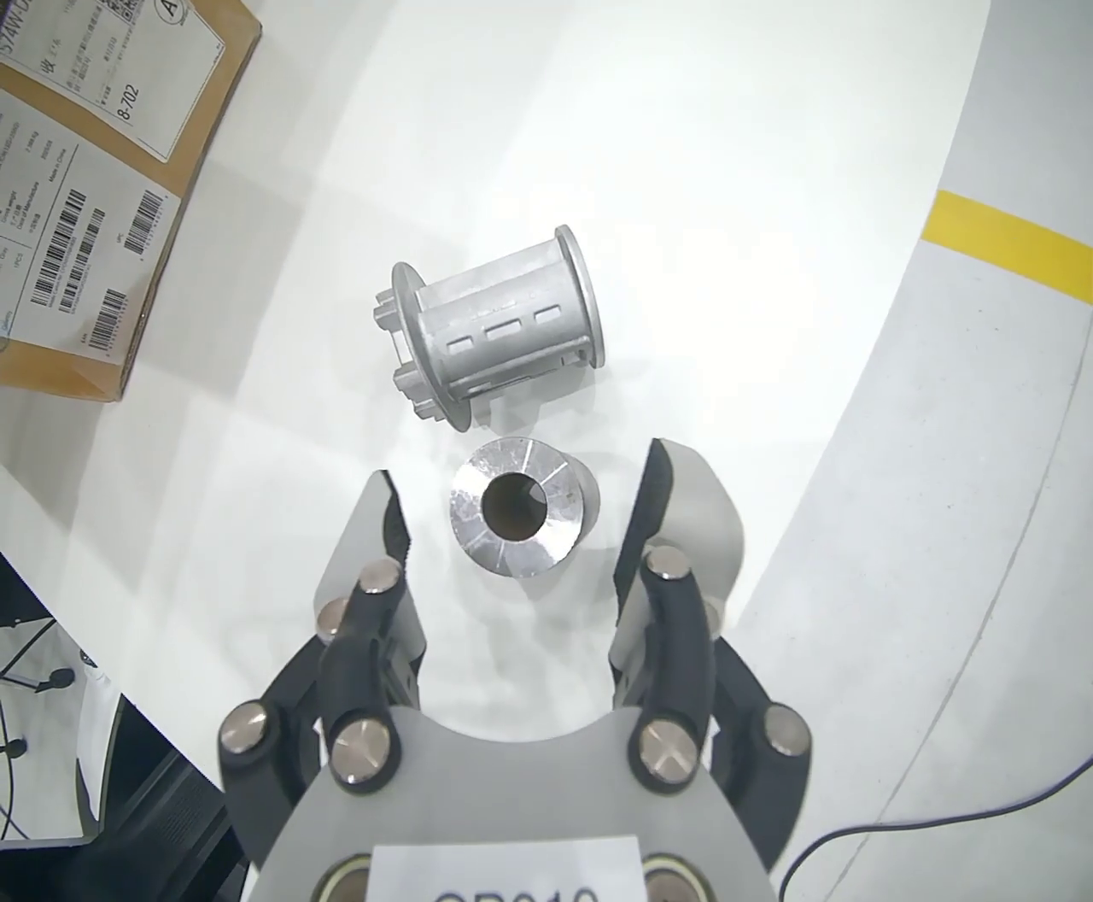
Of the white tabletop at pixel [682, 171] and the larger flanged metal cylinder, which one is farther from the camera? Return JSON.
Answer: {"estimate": "white tabletop"}
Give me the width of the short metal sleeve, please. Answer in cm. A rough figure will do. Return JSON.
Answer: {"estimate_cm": 4}
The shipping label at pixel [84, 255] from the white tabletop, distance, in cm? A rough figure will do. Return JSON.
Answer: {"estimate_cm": 29}
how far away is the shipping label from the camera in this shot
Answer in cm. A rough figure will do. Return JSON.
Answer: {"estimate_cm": 19}
